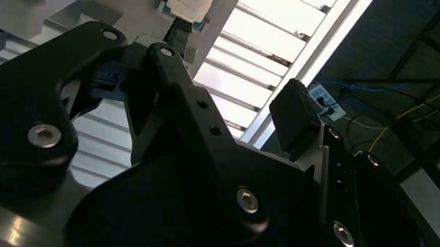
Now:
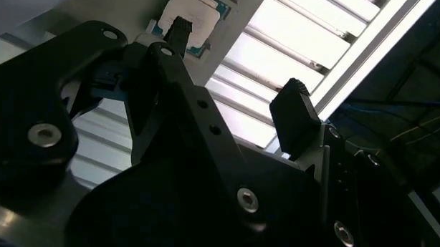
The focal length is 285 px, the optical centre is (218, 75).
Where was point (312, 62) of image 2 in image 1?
[296, 32]
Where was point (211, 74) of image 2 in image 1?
[211, 45]
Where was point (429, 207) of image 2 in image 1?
[433, 179]
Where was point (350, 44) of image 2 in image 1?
[325, 14]
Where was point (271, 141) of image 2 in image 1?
[266, 101]
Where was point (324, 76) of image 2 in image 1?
[306, 43]
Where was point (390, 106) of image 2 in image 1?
[394, 84]
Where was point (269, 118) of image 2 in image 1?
[263, 81]
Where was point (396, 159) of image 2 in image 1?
[402, 136]
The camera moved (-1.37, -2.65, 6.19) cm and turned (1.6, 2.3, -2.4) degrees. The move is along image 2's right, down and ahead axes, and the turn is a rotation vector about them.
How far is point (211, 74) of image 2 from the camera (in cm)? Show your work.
Same point in image 1: (211, 45)
Lens distortion: small
Without the rotation = (211, 45) rotated by (-1.6, -2.3, 2.4) degrees = (201, 52)
Disparity in y = 52 - 74 = -22 px
Pixels from centre = 52 - 75 = -23 px
Depth = (focal length * move down - pixels from centre * move ahead) / disparity = (285 * (-2.65) - (-23) * 6.19) / (-22) = (-755.25 - (-142.37)) / (-22) = -612.88 / (-22) = 27.9 cm
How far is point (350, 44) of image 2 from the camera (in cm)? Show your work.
Same point in image 1: (325, 14)
Lens distortion: small
Without the rotation = (325, 14) rotated by (-1.6, -2.3, 2.4) degrees = (314, 27)
Disparity in x = 314 - 350 = -36 px
Pixels from centre = 314 - 218 = 96 px
Depth = (focal length * move right - pixels from centre * move ahead) / disparity = (285 * (-1.37) - 96 * 6.19) / (-36) = (-390.45 - 594.24) / (-36) = -984.69 / (-36) = 27.4 cm
